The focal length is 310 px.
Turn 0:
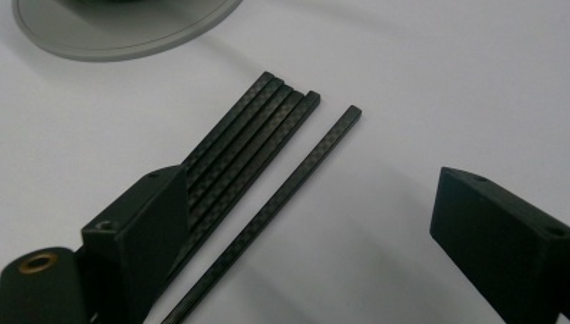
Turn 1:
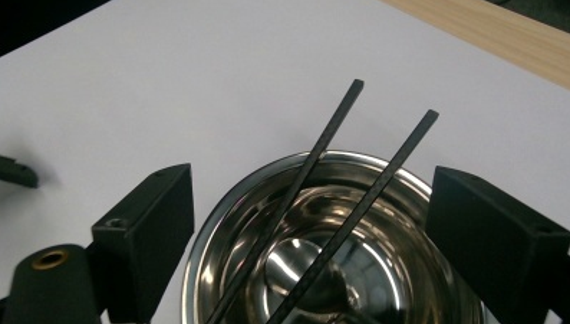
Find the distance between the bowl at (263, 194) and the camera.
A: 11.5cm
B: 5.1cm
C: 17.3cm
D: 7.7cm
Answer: C: 17.3cm
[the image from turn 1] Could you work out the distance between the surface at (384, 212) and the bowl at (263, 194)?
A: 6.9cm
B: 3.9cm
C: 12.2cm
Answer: A: 6.9cm
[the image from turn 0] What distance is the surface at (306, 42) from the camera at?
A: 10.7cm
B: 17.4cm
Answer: B: 17.4cm
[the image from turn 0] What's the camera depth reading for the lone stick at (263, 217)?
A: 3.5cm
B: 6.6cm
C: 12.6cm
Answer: C: 12.6cm
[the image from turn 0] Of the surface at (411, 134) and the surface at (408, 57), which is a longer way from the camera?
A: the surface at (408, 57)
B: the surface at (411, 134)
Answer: A: the surface at (408, 57)
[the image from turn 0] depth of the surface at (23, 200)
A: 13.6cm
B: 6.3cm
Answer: A: 13.6cm
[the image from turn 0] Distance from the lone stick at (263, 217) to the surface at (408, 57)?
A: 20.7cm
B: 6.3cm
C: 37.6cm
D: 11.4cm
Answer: D: 11.4cm
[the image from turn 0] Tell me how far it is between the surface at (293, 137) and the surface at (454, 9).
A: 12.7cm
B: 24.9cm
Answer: A: 12.7cm
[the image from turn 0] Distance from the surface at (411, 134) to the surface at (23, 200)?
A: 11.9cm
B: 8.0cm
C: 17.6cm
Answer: C: 17.6cm
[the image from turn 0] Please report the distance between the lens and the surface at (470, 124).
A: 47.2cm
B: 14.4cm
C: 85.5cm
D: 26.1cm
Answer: B: 14.4cm
